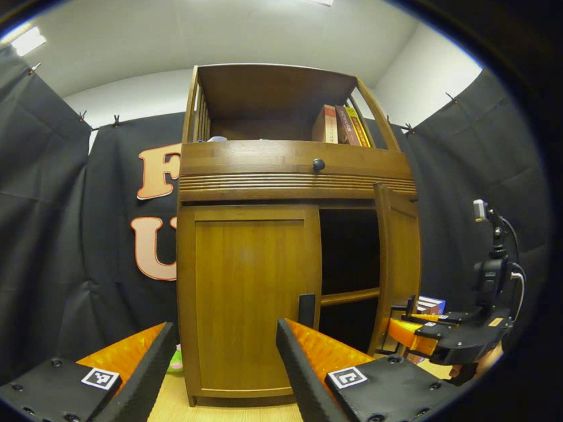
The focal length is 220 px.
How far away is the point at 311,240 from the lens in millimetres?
434

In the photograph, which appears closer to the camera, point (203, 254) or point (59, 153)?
point (203, 254)

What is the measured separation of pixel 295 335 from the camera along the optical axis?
0.124 metres

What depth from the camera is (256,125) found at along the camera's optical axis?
92.1 centimetres

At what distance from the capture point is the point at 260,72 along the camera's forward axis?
2.122 feet

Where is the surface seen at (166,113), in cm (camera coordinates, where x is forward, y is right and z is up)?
(102.1, -62.3, 67.3)

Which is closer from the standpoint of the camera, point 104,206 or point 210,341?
point 210,341

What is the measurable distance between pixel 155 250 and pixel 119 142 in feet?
2.502

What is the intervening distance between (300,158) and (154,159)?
0.820m

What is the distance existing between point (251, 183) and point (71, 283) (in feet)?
3.105

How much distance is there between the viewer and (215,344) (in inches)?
13.57

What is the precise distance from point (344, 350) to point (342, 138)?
0.726 meters

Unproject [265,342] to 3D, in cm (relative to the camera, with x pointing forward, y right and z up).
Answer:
(36.8, -1.5, -30.3)

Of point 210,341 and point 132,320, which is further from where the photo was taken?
point 132,320

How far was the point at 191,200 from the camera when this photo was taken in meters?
0.395

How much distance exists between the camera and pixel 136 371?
5.7cm

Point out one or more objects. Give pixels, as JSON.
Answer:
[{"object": "green toy", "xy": [176, 361]}]

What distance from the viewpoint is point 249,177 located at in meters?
0.434
